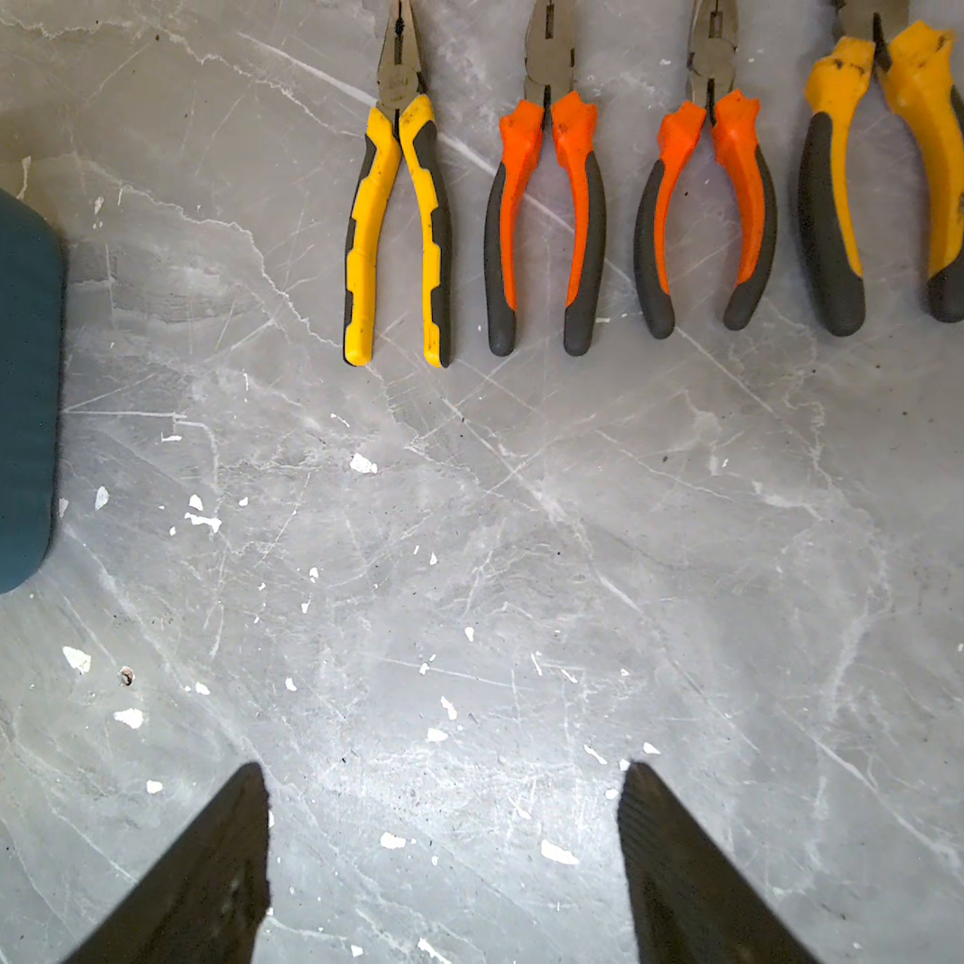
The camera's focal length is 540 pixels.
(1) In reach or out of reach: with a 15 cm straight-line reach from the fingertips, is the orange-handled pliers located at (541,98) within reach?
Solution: No
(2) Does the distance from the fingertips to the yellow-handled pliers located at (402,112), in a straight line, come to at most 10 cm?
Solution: No
